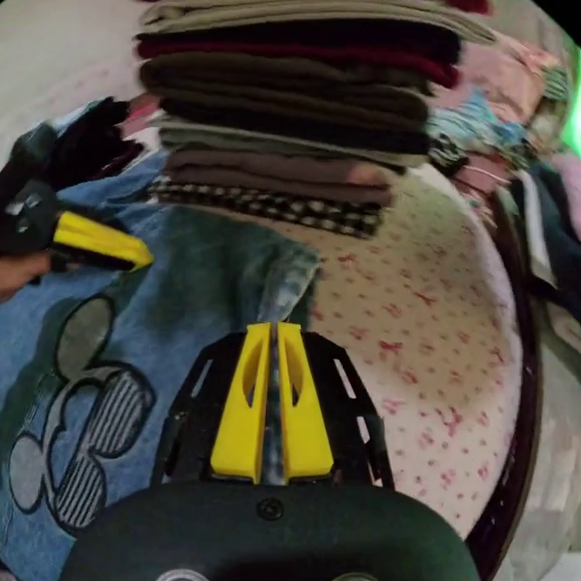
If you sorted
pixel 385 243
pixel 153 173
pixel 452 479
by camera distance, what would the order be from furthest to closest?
pixel 153 173, pixel 385 243, pixel 452 479

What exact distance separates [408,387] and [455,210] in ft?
1.193

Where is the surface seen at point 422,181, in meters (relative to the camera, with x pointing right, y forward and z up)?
(0.273, 0.428, 0.231)

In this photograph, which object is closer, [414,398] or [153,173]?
[414,398]

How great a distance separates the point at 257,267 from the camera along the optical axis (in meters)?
0.240

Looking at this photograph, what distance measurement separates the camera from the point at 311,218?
322 mm

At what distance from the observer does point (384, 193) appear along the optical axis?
11.20 inches

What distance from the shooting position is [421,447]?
17.1cm

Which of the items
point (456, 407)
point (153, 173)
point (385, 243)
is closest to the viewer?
point (456, 407)

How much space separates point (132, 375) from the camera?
0.192 metres

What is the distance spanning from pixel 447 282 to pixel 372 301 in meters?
0.121

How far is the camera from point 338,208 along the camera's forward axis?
309mm

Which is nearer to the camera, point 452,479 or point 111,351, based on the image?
point 452,479

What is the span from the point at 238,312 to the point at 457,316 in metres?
0.259

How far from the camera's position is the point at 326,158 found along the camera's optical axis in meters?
0.281

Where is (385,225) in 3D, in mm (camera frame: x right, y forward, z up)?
(141, 335, 98)

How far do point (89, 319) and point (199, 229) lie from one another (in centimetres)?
18.5

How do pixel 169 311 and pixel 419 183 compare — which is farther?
pixel 419 183

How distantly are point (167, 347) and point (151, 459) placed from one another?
0.362ft

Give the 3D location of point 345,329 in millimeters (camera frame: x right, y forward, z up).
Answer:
(58, 240, -40)

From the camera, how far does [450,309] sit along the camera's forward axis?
0.257 m

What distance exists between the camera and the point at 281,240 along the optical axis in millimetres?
247

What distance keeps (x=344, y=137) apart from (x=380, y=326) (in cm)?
21.7
